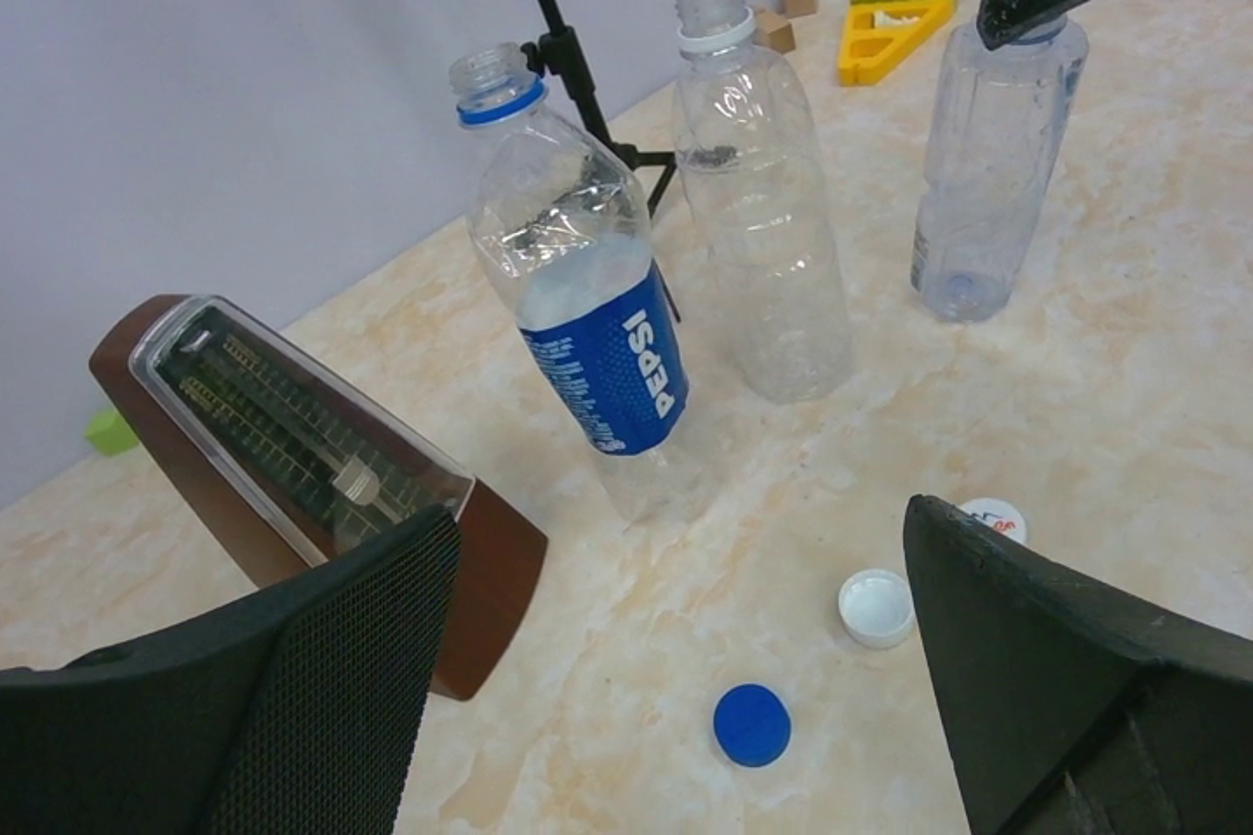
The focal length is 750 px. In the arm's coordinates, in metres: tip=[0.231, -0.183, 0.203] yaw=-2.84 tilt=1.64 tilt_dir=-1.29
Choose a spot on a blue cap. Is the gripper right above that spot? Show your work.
Blue cap: at (754, 722)
Where the gripper would land: (826, 809)
Offset right in the picture ~ -0.023 m
Offset up in the picture ~ 0.031 m
Picture right, in the arm's axes = (cos(yaw), sin(yaw)) = (cos(-2.84), sin(-2.84)) = (-0.955, -0.297)
Picture up, in the arm's axes = (-sin(yaw), cos(yaw)) = (0.297, -0.955)
Move = offset right * picture right + offset up * picture up = -0.023 * (-0.955, -0.297) + 0.031 * (0.297, -0.955) = (0.031, -0.023) m
New position = tip + move = (0.231, -0.183) + (0.031, -0.023) = (0.262, -0.206) m
Distance to move = sqrt(0.031**2 + (-0.023)**2) = 0.039 m
Lined up (within 0.02 m)? 0.039 >= 0.02, so no
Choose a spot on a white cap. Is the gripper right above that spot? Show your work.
White cap: at (877, 613)
Where the gripper would land: (826, 809)
Offset right in the picture ~ 0.033 m
Offset up in the picture ~ 0.069 m
Picture right, in the arm's axes = (cos(yaw), sin(yaw)) = (cos(-2.84), sin(-2.84)) = (-0.955, -0.297)
Picture up, in the arm's axes = (-sin(yaw), cos(yaw)) = (0.297, -0.955)
Move = offset right * picture right + offset up * picture up = 0.033 * (-0.955, -0.297) + 0.069 * (0.297, -0.955) = (-0.011, -0.076) m
New position = tip + move = (0.231, -0.183) + (-0.011, -0.076) = (0.220, -0.259) m
Distance to move = sqrt((-0.011)**2 + (-0.076)**2) = 0.077 m
Lined up (within 0.02 m)? 0.077 >= 0.02, so no
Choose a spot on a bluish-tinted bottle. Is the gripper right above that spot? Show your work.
Bluish-tinted bottle: at (1005, 94)
Where the gripper would land: (826, 809)
Offset right in the picture ~ 0.127 m
Offset up in the picture ~ 0.223 m
Picture right, in the arm's axes = (cos(yaw), sin(yaw)) = (cos(-2.84), sin(-2.84)) = (-0.955, -0.297)
Picture up, in the arm's axes = (-sin(yaw), cos(yaw)) = (0.297, -0.955)
Move = offset right * picture right + offset up * picture up = 0.127 * (-0.955, -0.297) + 0.223 * (0.297, -0.955) = (-0.055, -0.251) m
New position = tip + move = (0.231, -0.183) + (-0.055, -0.251) = (0.176, -0.434) m
Distance to move = sqrt((-0.055)**2 + (-0.251)**2) = 0.257 m
Lined up (within 0.02 m)? 0.257 >= 0.02, so no
